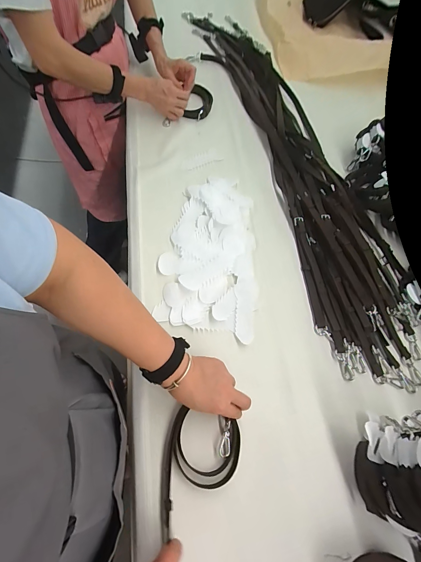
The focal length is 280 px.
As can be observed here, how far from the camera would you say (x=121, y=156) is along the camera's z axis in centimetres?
79.2

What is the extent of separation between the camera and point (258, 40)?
917mm

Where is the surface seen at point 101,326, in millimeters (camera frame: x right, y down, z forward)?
(-126, 53, 309)

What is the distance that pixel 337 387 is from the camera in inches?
20.37

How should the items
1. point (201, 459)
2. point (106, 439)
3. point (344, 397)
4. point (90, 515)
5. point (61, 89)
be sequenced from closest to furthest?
point (90, 515) → point (106, 439) → point (201, 459) → point (344, 397) → point (61, 89)

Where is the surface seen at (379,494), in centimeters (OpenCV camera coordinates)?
(24.0, 30.7, 42.2)

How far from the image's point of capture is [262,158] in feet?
2.304

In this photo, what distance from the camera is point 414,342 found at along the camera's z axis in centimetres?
58.2

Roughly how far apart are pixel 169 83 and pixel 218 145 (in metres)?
0.177

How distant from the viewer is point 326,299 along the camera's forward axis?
0.578 meters

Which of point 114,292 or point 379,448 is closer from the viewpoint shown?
point 114,292

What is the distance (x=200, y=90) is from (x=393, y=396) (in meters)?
0.838

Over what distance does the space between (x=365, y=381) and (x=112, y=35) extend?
0.909 meters

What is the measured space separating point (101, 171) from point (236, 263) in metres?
0.551

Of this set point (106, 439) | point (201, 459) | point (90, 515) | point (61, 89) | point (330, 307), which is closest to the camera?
point (90, 515)

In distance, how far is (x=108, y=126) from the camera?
0.748 m

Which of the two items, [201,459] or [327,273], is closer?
[201,459]

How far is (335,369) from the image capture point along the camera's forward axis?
0.530 metres

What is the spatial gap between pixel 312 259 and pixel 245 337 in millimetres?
230

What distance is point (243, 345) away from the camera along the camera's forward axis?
0.514 m

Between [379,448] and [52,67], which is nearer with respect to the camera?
[379,448]

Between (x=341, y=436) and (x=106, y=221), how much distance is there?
0.938 metres

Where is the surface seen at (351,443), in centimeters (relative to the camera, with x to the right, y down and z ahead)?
(23.0, 27.0, 48.3)
